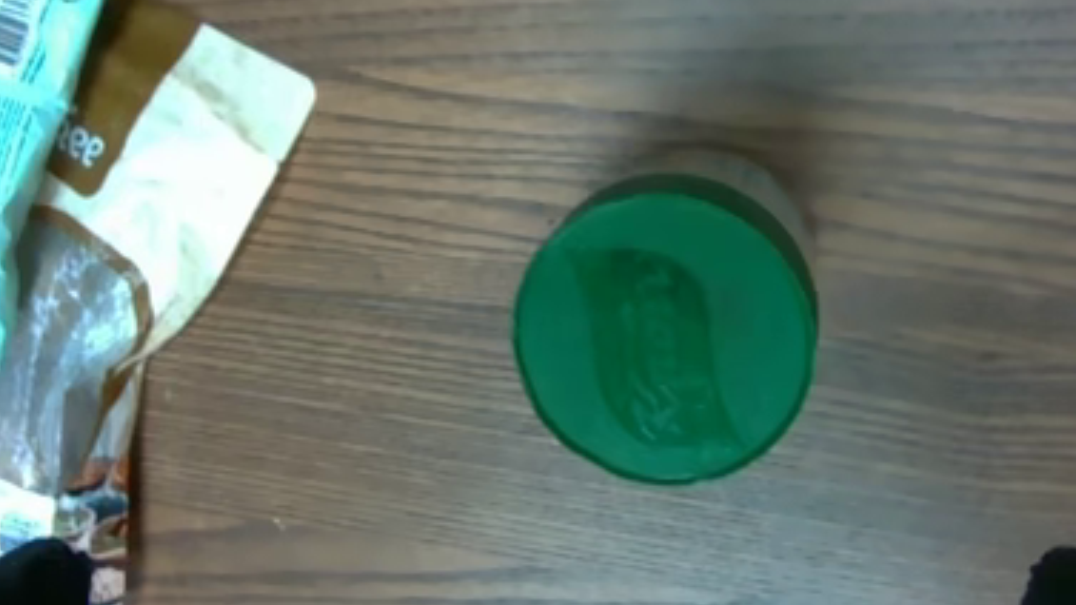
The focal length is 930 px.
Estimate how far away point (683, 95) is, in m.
0.27
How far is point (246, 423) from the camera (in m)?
0.33
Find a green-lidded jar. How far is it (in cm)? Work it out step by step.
Pixel: (666, 295)
Opposite edges: (606, 190), (743, 463)
Apparent span = sqrt((743 - 606)^2 + (463 - 190)^2) = 305 px
Real span ≈ 6.5 cm
Depth = focal length * real span / apparent span = 930 * 6.5 / 305 = 19.8 cm
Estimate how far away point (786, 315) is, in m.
0.19
